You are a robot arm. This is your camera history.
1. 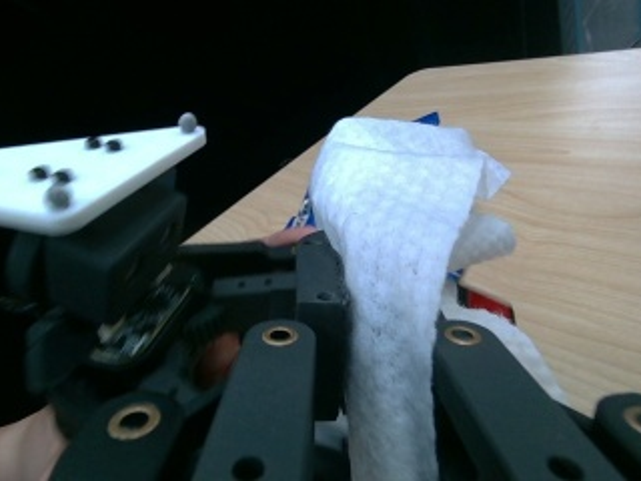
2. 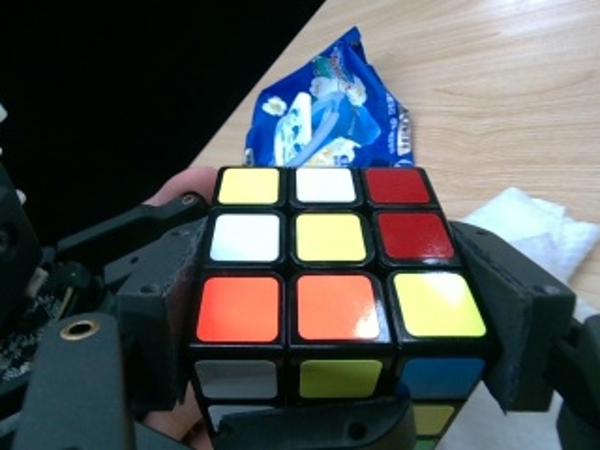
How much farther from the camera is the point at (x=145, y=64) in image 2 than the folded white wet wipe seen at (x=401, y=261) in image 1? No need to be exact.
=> 65cm
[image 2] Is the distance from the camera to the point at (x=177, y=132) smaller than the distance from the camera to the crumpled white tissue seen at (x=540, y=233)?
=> No
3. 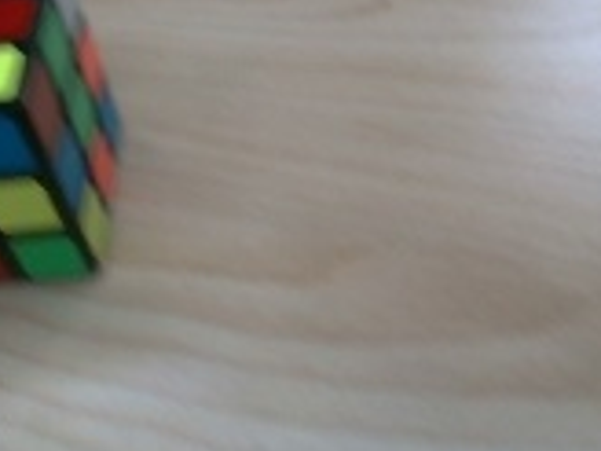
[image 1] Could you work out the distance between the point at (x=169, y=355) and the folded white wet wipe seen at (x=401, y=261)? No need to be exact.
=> Roughly 9cm
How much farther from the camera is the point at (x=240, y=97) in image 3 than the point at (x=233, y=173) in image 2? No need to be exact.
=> 14cm
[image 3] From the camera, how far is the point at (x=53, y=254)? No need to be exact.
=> Roughly 18cm
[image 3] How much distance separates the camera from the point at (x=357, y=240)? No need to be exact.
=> Roughly 19cm
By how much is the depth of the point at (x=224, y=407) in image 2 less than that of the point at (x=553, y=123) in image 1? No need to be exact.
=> 31cm
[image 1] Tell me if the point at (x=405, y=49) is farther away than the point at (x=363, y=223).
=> Yes
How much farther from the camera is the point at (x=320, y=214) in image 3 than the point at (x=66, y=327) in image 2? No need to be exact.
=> 14cm
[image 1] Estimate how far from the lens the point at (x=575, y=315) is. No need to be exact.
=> Roughly 23cm
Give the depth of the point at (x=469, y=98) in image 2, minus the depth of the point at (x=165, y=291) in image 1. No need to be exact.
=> 13cm
